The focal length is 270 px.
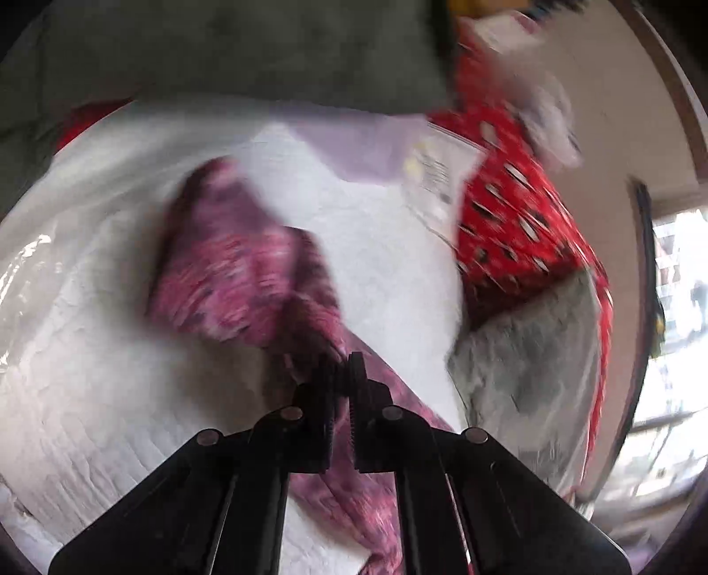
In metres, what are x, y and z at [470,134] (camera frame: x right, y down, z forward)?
(0.201, -0.252, 0.360)

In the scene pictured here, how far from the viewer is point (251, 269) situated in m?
0.117

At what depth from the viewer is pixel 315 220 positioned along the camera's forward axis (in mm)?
216

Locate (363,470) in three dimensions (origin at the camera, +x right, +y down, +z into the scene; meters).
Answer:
(0.005, 0.049, 0.062)

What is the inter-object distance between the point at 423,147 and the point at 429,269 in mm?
196

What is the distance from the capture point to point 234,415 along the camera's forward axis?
0.137 m

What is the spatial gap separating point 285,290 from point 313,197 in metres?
0.119

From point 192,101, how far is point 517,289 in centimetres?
46.9

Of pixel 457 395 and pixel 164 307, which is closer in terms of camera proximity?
pixel 164 307

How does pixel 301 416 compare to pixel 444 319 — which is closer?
pixel 301 416

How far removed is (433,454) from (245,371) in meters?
0.122

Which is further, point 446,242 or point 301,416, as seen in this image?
point 446,242

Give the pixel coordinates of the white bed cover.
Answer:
(111, 375)

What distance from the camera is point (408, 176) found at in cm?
34.1

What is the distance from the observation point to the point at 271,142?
0.190m

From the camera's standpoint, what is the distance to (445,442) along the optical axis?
0.215 ft

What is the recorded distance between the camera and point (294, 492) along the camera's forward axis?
0.148m

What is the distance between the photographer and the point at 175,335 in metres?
0.124
